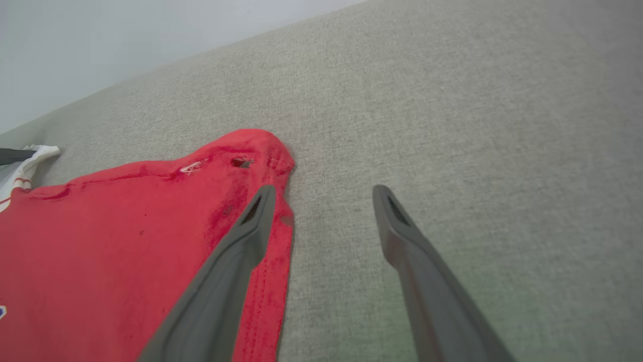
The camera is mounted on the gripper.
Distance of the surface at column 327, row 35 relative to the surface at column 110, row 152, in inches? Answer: 9.5 inches
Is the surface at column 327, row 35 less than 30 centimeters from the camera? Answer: yes
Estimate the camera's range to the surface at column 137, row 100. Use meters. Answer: 0.282 meters
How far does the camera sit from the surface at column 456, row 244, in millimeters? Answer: 117 millimeters
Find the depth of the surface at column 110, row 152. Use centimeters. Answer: 23.1 centimeters
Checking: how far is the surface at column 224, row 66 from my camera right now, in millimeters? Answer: 268 millimeters
